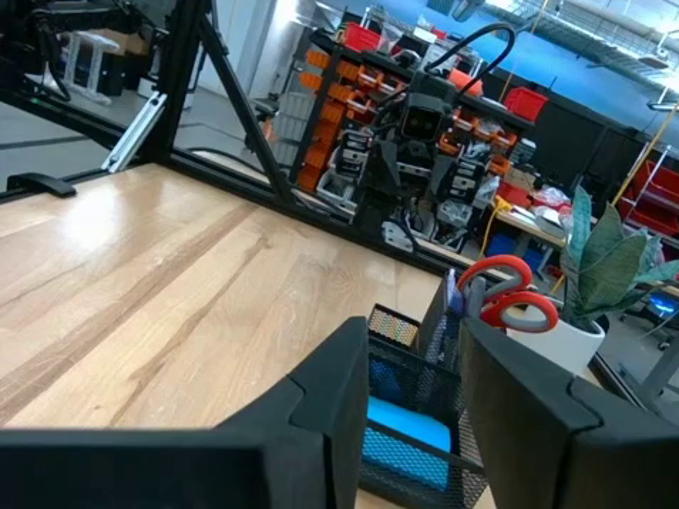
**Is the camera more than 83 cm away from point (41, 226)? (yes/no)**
no

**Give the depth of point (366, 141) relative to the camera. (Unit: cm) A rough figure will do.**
I'd estimate 57 cm.

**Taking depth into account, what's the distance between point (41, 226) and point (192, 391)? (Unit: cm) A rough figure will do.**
~25 cm

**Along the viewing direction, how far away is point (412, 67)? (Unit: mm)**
Somewhere near 2204 mm.

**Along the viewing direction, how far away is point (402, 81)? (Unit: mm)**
Approximately 2245 mm.

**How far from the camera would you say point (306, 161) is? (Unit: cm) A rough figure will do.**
Somewhere near 269 cm.

